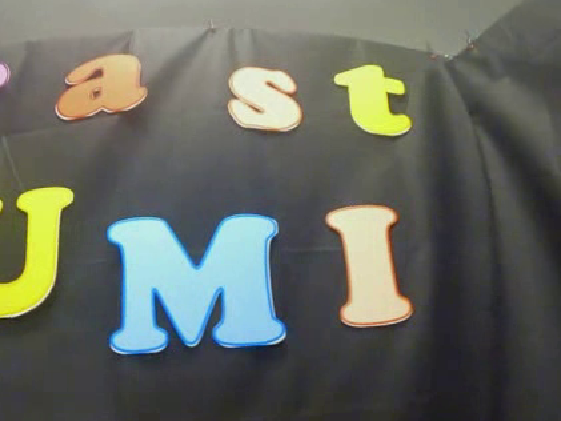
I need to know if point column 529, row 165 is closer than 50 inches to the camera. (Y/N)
Y
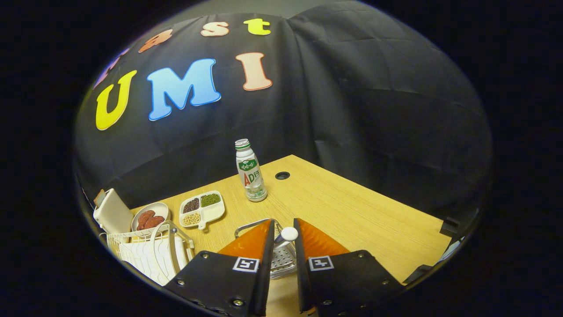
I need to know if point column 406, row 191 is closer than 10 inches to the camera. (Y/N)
N
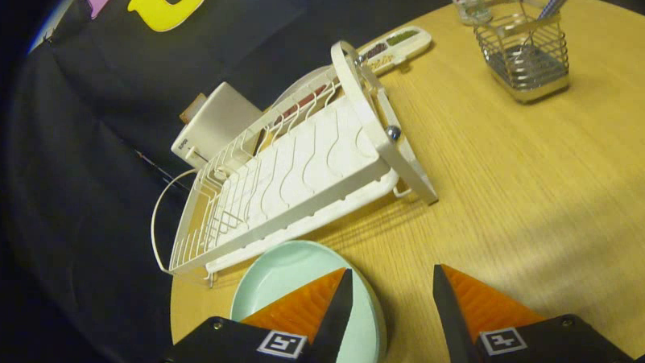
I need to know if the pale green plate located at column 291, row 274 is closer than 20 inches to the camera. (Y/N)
Y
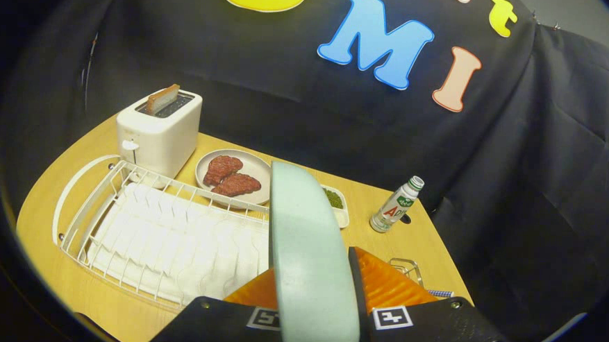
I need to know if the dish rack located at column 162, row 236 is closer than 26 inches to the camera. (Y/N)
Y
